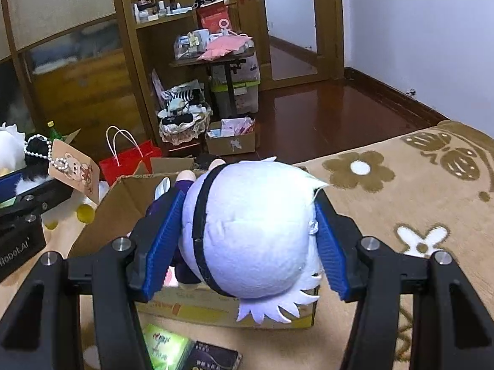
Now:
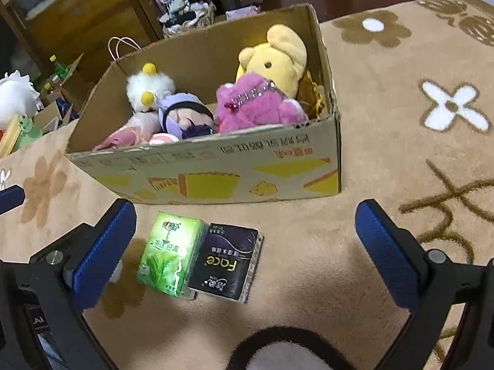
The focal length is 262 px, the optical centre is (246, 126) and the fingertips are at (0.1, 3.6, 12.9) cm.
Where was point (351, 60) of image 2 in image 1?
[335, 204]
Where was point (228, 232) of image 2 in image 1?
[212, 350]
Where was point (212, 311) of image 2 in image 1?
out of view
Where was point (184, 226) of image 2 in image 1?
[173, 341]
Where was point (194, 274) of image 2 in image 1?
out of view
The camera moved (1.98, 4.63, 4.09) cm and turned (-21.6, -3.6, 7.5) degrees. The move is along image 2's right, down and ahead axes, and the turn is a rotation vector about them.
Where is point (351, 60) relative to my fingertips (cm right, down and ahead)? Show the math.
Match in image 1: (335, 204)
Lens distortion: too large to triangulate
Depth by eye ≈ 31.4 cm
Right of the camera ≈ 13.7 cm
Down from the camera ≈ -8.6 cm
From the fingertips = (right, down, depth) − fingertips = (13.7, -8.6, 31.4) − (0.1, 3.6, 12.9) = (13.6, -12.2, 18.5) cm
Between the fingers? no
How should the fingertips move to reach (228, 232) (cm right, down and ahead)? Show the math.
Match in image 1: (212, 350)
Lens distortion: large, but it has little effect on this depth
Corrected for the turn = (212, 350) rotated by (21.6, 3.6, -7.5) degrees = (252, 217)
Shift in x = 252 − 228 = 24 px
Pixels from centre = 252 − 246 = 6 px
Depth = (focal length × move right − pixels from centre × move ahead) / shift = (262 × 1.98 − 6 × 4.09) / 24 = (518.76 − 24.54) / 24 = 494.22 / 24 = 20.6 cm
Right of the camera ≈ -1.5 cm
Down from the camera ≈ 8.9 cm
From the fingertips = (right, down, depth) − fingertips = (-1.5, 8.9, 20.6) − (0.1, 3.6, 12.9) = (-1.6, 5.3, 7.7) cm
Between the fingers? no
